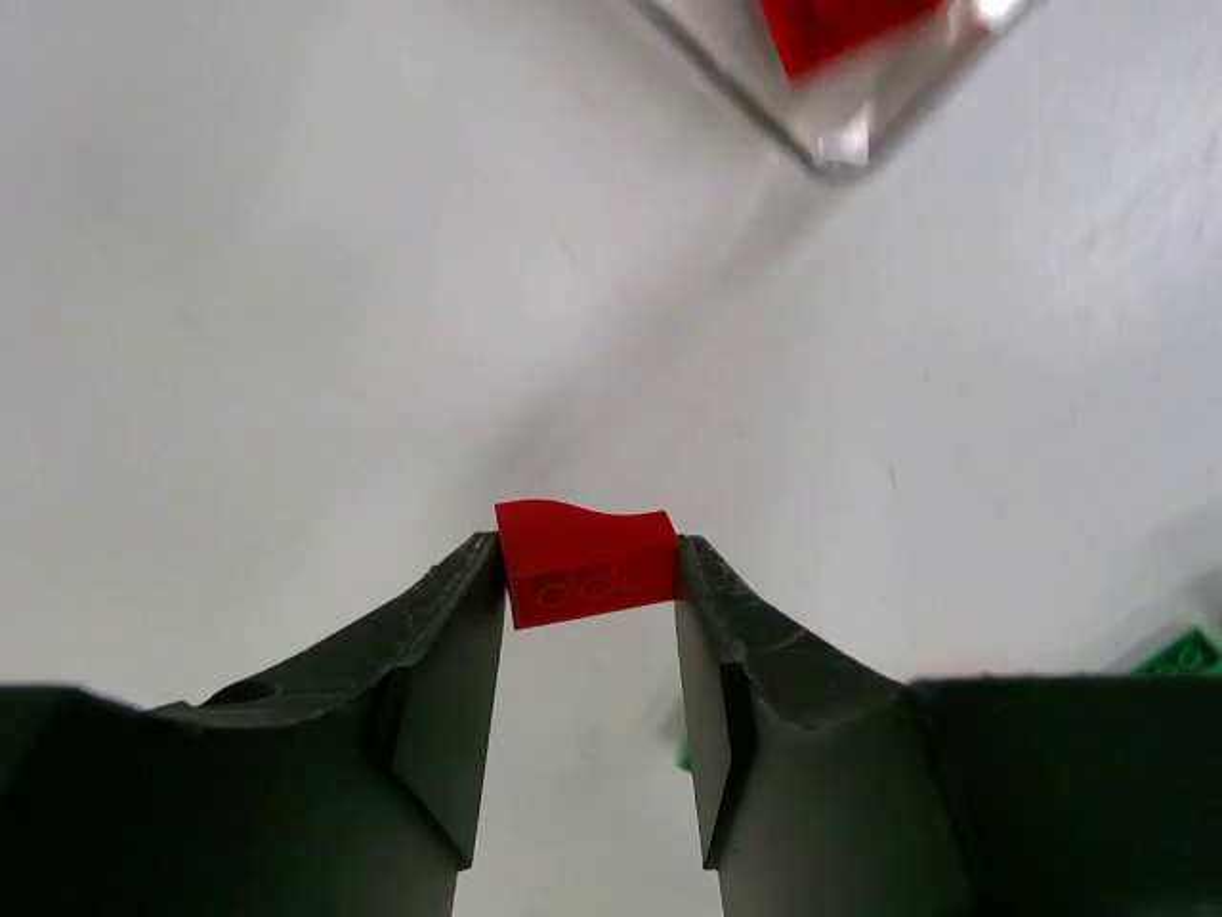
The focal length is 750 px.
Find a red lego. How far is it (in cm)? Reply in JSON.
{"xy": [587, 558], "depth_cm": 14.1}
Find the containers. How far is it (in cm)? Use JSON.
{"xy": [841, 134], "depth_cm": 17.5}
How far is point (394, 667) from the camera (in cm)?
8.3
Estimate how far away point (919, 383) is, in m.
0.198
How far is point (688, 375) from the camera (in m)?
0.204
